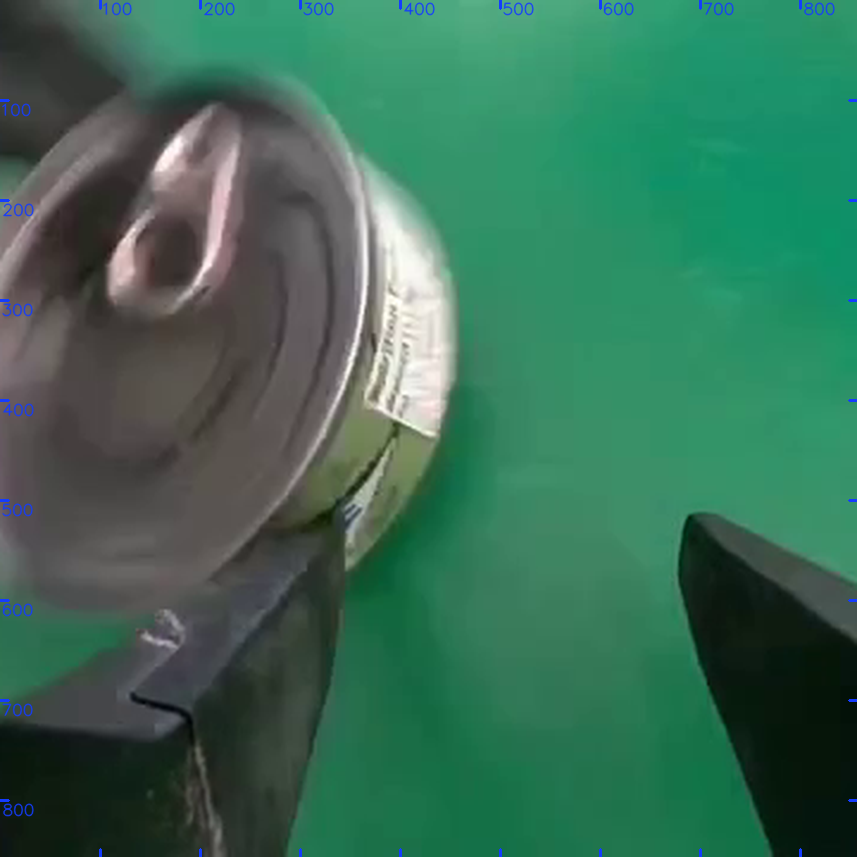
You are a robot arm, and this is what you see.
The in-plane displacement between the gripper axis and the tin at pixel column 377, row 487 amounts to 2.3 centimeters to the left and 0.6 centimeters up.
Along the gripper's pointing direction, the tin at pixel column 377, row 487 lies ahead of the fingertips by 1.2 centimeters.
